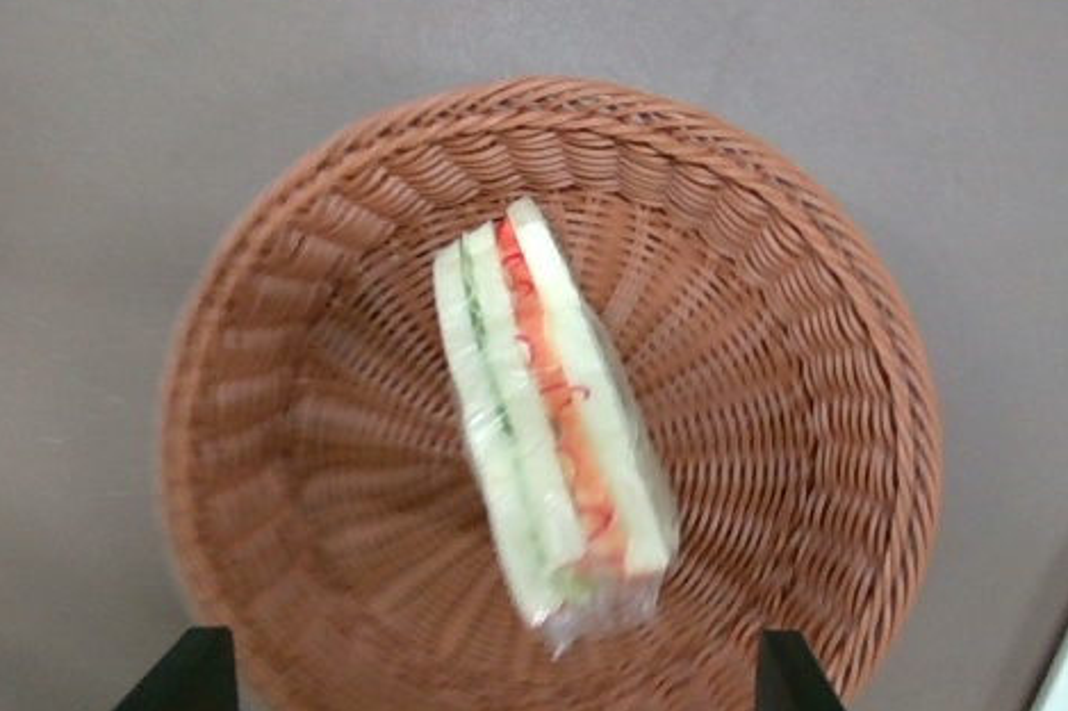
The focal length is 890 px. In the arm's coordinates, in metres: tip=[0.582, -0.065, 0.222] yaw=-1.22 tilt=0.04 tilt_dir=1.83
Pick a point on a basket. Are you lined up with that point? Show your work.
Basket: at (322, 502)
Spot straight below the gripper: (539, 478)
Offset right in the image: about -0.100 m
Offset up in the image: about -0.041 m
Image right, in the arm's axes = (cos(yaw), sin(yaw)) = (cos(-1.22), sin(-1.22)) = (0.344, -0.939)
Image up, in the arm's axes = (-sin(yaw), cos(yaw)) = (0.939, 0.344)
Move = offset right * image right + offset up * image up = -0.100 * (0.344, -0.939) + (-0.041) * (0.939, 0.344) = (-0.073, 0.080) m
Goal = tip + move = (0.582, -0.065) + (-0.073, 0.080) = (0.509, 0.015) m
Length of the move = sqrt((-0.073)^2 + 0.080^2) = 0.108 m
Lined up (within 0.02 m)? 0.108 >= 0.02, so no
